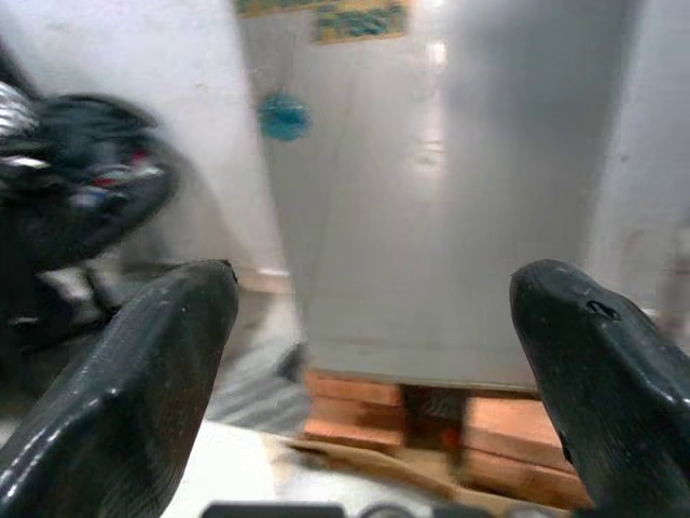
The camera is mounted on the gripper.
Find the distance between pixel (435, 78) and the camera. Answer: The depth is 20.0 in.
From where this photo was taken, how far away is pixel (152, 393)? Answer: Around 2.5 in.
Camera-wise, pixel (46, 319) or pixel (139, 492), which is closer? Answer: Pretty sure it's pixel (139, 492).
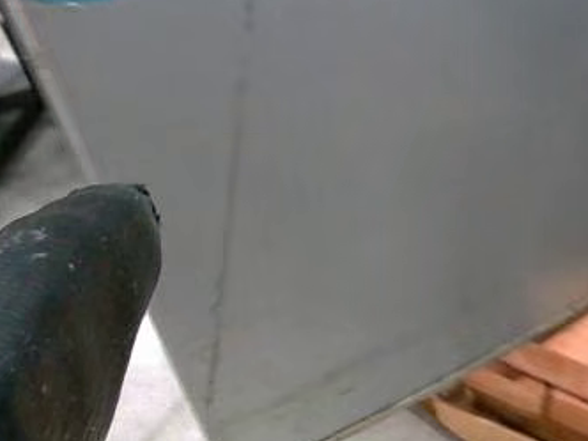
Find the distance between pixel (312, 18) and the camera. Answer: The depth is 16.0 in.
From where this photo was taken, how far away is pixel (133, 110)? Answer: Around 15.2 in.
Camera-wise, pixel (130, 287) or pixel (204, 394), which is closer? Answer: Pretty sure it's pixel (130, 287).
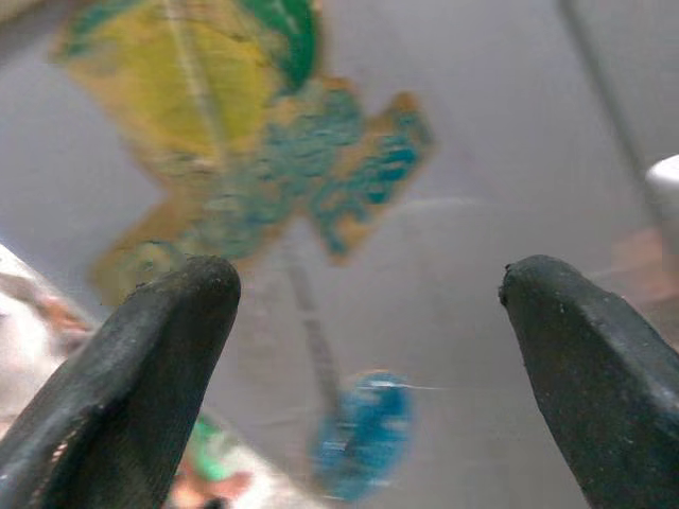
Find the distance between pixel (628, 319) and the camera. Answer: The depth is 2.7 in.
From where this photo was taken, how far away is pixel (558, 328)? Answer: Around 3.1 in.
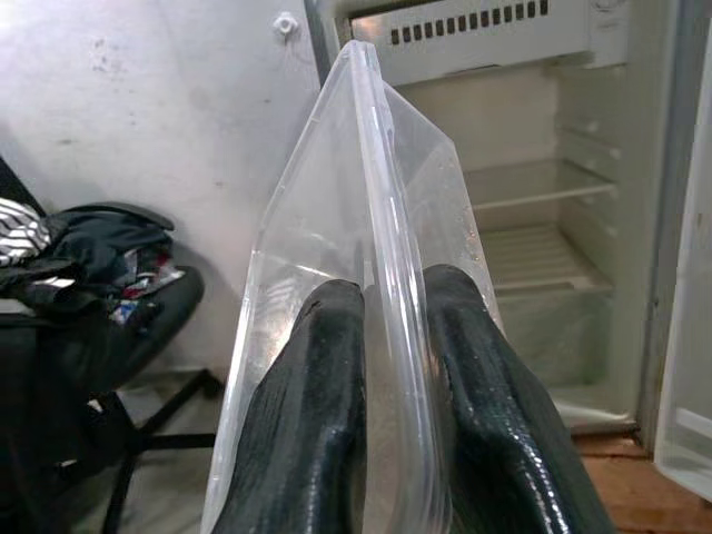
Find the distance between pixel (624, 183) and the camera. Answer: The depth is 26.2 in.
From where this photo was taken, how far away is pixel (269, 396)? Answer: Around 2.5 in.
